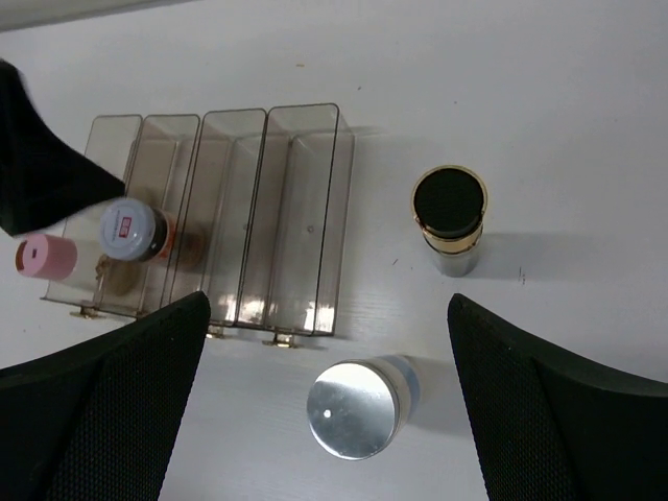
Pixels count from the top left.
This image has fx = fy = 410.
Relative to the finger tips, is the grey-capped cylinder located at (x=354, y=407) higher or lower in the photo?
Lower.
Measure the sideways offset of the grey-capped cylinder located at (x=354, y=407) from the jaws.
Right 0.013 metres.
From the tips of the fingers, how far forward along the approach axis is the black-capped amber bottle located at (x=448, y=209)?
0.087 metres.
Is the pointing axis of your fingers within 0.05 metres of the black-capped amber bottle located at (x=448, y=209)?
No.
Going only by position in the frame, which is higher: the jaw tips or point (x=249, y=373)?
The jaw tips.
